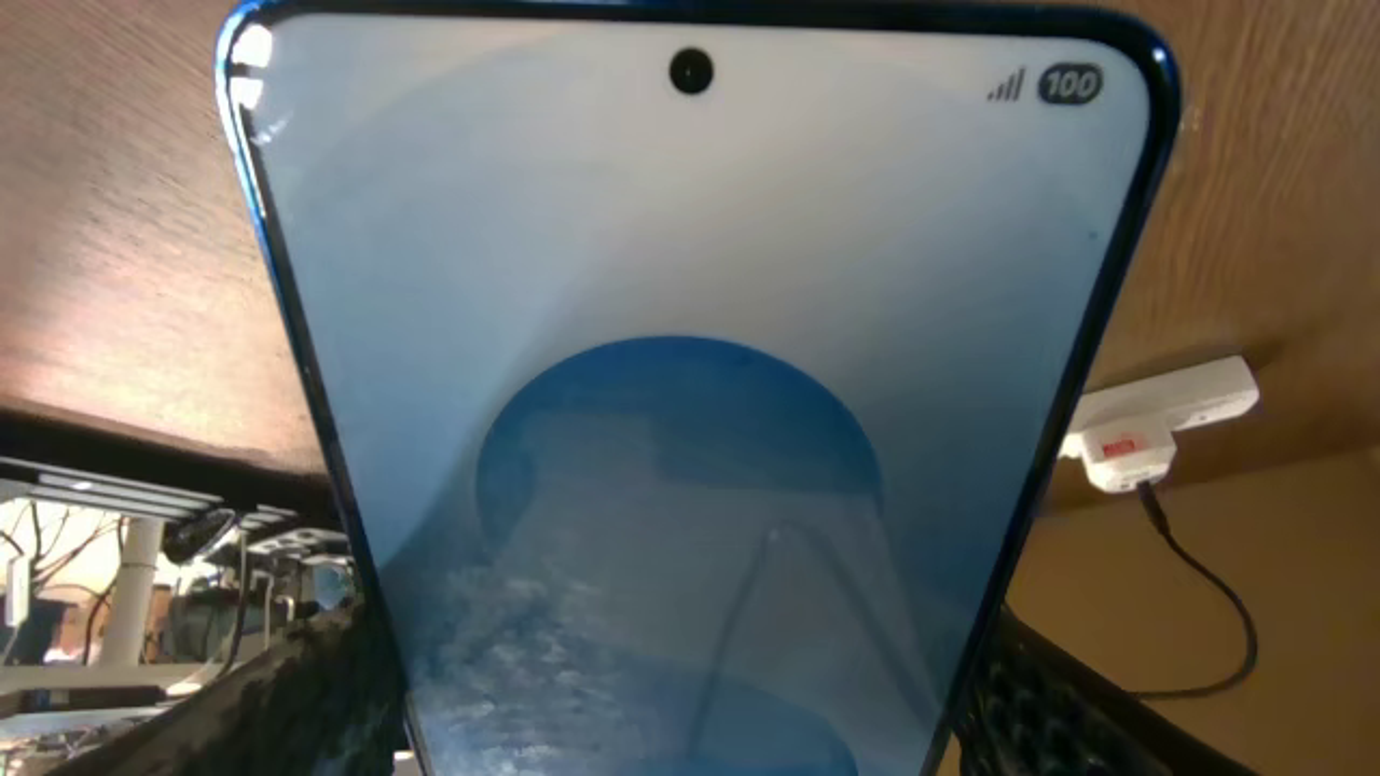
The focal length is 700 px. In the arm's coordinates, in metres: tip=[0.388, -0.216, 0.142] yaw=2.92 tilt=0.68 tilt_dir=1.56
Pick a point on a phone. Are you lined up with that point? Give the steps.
Phone: pixel (697, 248)
Going straight down, the gripper lands at: (685, 638)
Error right in the picture: about 0.005 m
Error up in the picture: about 0.050 m
Picture right, in the arm's axes = (cos(yaw), sin(yaw)) = (cos(2.92), sin(2.92)) = (-0.976, 0.220)
Picture up, in the arm's axes = (-sin(yaw), cos(yaw)) = (-0.220, -0.976)
Move = error right * picture right + error up * picture up = 0.005 * (-0.976, 0.220) + 0.050 * (-0.220, -0.976) = (-0.016, -0.048) m
Target = tip + move = (0.388, -0.216) + (-0.016, -0.048) = (0.372, -0.264) m
Distance to move = sqrt((-0.016)^2 + (-0.048)^2) = 0.051 m
Lined up (within 0.02 m)? 0.051 >= 0.02, so no
